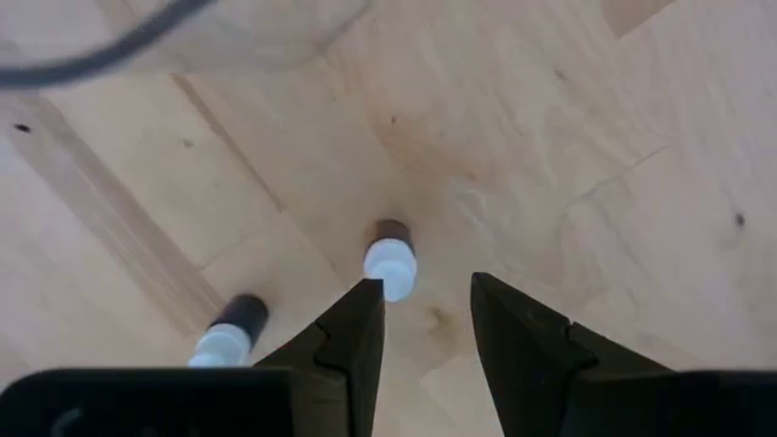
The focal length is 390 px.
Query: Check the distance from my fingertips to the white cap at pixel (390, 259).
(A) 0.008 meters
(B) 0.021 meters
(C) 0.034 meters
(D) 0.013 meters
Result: C
